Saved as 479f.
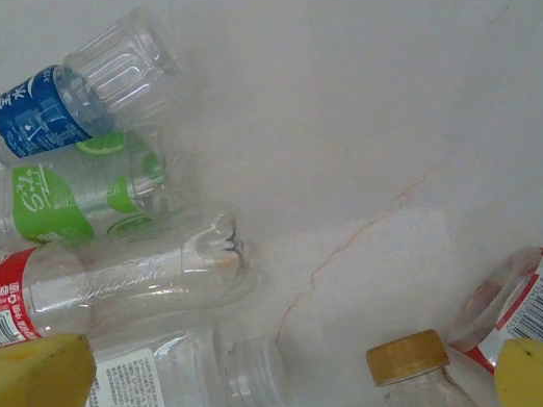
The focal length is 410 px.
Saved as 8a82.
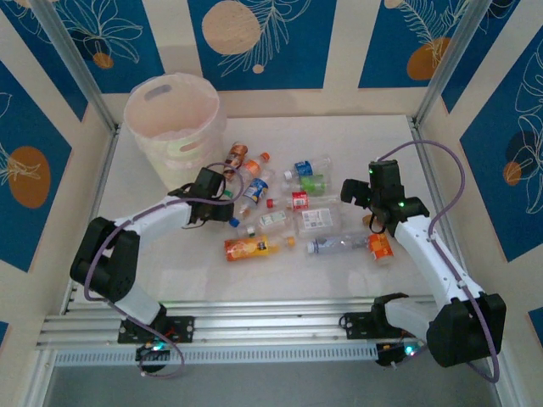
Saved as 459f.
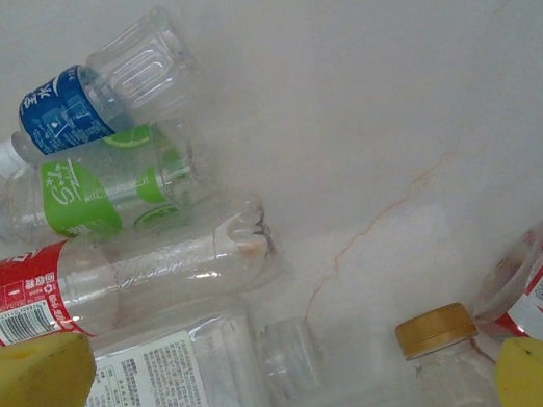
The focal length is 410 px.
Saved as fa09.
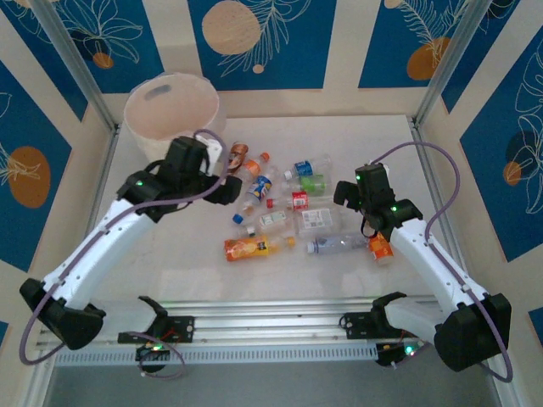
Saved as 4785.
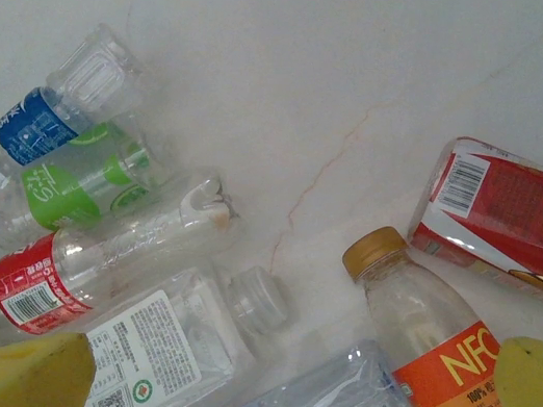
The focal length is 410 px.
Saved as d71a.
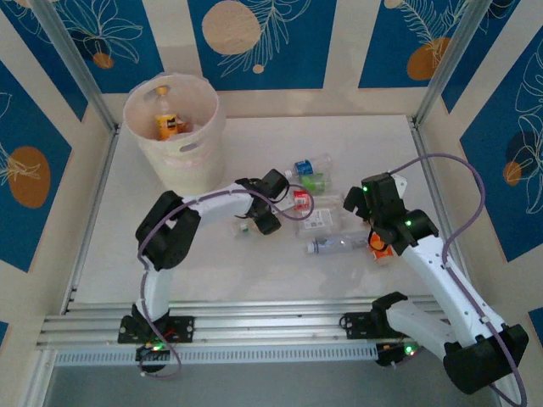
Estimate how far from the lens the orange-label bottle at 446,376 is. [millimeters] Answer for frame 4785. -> 199
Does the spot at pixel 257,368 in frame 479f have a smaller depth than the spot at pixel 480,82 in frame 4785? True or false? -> true
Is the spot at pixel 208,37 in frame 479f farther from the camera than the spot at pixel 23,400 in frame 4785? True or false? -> true
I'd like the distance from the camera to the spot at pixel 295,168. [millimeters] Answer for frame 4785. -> 312
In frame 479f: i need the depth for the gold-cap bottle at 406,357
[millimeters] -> 198
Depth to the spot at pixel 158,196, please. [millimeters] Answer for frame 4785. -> 282
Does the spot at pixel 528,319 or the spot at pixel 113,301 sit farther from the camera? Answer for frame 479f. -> spot at pixel 113,301
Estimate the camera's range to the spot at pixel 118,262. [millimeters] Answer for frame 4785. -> 274
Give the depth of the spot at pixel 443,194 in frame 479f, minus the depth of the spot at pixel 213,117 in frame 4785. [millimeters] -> -85
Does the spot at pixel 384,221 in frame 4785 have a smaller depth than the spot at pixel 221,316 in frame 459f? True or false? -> false
